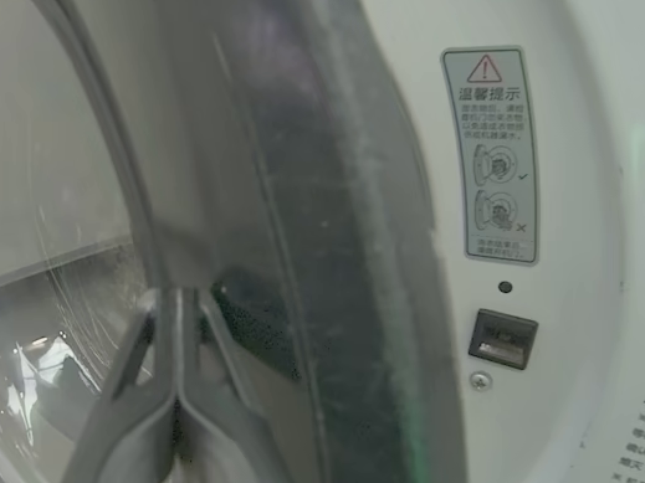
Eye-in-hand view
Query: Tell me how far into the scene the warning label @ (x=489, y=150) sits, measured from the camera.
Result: Roughly 243 mm.
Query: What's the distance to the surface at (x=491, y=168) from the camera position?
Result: Somewhere near 244 mm.
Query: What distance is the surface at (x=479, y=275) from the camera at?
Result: It's 254 mm away.
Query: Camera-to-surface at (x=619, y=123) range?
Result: The depth is 222 mm.
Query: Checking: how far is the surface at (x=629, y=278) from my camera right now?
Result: Estimated at 231 mm.
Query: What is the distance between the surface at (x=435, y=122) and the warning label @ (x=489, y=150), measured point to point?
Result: That's roughly 21 mm.
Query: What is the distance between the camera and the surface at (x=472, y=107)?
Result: Approximately 241 mm.
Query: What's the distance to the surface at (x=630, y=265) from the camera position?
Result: It's 230 mm away.
